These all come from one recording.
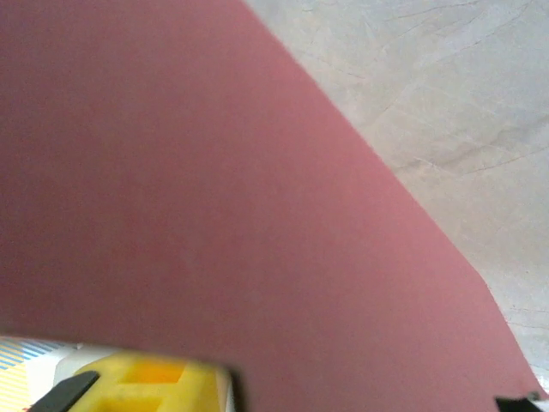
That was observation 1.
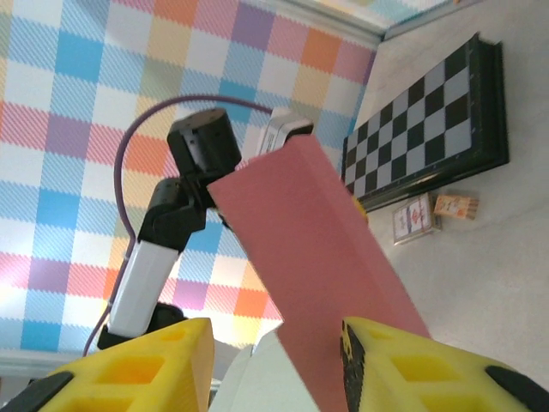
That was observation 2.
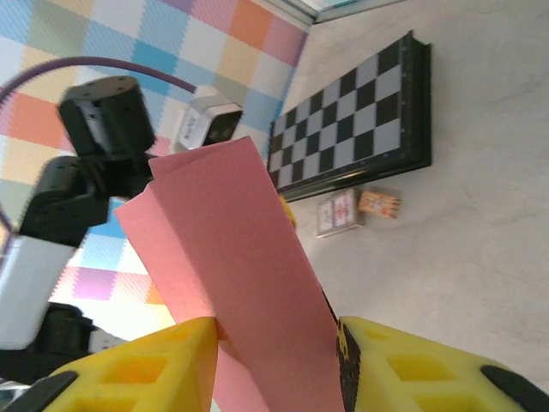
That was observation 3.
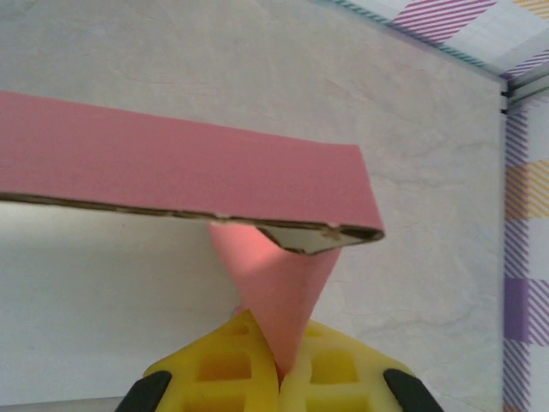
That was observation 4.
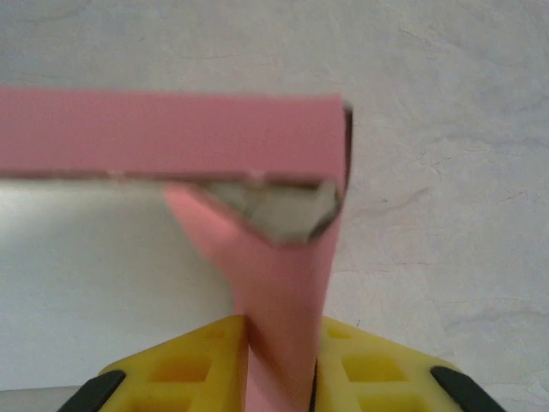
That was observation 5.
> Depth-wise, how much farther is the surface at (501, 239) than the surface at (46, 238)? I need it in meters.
about 0.043 m
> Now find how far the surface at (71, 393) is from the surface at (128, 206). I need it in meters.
about 0.157 m
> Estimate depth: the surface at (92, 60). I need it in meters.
about 0.294 m
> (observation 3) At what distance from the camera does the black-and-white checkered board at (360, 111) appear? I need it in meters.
about 0.494 m
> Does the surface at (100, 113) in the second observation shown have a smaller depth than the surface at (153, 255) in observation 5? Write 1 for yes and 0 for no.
0
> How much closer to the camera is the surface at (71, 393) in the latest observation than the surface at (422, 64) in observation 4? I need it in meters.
0.173 m
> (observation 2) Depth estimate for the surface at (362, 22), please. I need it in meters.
about 0.795 m
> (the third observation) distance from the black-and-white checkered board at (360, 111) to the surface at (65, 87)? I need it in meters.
about 0.568 m
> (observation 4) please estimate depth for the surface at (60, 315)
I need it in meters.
about 0.265 m
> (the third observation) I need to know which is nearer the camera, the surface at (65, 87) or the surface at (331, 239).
the surface at (331, 239)
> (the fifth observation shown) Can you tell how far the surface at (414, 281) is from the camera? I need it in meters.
about 0.307 m
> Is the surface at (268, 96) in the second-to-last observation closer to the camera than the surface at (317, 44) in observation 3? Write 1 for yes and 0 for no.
1
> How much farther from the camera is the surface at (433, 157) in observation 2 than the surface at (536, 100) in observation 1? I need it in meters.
0.286 m
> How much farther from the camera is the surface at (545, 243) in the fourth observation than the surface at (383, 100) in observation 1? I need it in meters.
0.224 m
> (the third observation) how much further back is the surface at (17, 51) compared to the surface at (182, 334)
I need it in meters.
about 0.533 m
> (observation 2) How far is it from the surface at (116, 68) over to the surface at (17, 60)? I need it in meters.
about 0.195 m
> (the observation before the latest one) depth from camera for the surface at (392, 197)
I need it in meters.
about 0.395 m
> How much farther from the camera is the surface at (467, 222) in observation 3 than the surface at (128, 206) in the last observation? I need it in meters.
0.082 m
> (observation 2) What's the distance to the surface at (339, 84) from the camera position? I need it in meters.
about 0.857 m
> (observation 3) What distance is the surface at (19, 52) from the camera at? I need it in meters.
about 0.615 m
